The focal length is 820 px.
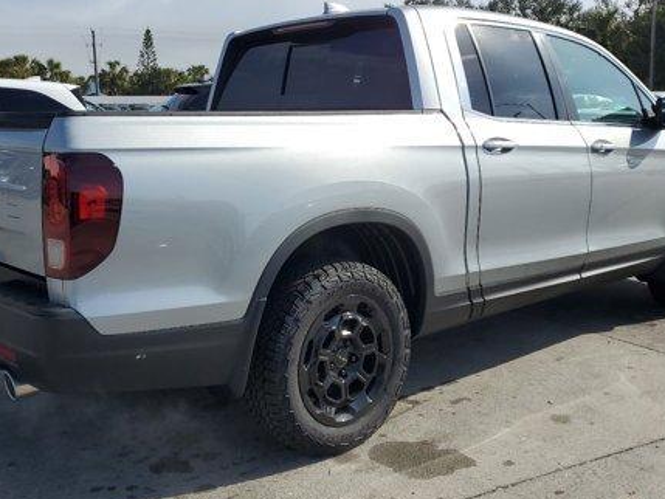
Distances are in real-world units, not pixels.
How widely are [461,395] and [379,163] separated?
141cm

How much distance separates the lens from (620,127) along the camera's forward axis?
190 inches

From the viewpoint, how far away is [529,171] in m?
4.09

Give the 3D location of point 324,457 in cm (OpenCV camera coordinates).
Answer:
(-3, 87, 348)

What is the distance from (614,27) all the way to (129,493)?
56030 millimetres

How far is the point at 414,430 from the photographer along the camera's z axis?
3.77m

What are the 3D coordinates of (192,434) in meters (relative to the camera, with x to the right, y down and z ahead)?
(-0.63, 0.84, 3.75)

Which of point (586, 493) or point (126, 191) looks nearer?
point (126, 191)

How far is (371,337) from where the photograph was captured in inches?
140

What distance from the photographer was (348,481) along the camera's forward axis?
10.8ft

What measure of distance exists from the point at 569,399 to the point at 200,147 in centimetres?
233

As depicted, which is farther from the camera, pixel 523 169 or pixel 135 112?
pixel 523 169

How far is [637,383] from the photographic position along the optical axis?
14.2 ft

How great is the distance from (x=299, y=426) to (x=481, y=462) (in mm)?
773

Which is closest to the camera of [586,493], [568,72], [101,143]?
[101,143]

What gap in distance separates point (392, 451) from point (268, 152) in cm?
141

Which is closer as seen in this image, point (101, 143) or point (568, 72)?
point (101, 143)

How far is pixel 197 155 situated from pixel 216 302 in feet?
1.74

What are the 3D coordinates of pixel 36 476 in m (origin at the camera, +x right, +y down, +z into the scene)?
(-1.20, 0.92, 3.36)

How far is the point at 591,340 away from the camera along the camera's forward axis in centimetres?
511

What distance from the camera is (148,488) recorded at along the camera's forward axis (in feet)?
10.7

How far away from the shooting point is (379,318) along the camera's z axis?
352cm

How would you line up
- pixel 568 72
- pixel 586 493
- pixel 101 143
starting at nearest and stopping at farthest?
pixel 101 143
pixel 586 493
pixel 568 72
